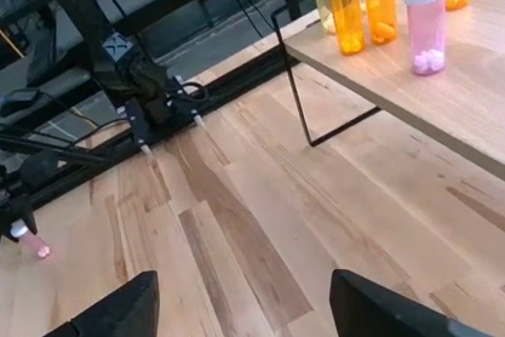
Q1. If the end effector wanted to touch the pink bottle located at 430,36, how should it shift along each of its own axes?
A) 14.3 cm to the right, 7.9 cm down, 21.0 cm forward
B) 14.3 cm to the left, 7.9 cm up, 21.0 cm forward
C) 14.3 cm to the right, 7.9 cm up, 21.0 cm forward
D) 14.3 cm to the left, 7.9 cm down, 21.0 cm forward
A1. C

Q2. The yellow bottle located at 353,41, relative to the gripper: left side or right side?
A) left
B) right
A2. B

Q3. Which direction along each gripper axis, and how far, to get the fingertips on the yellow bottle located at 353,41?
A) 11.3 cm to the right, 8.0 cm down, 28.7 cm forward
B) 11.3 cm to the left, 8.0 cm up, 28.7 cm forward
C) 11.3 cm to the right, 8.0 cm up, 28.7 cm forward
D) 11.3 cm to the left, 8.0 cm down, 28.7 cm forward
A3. C

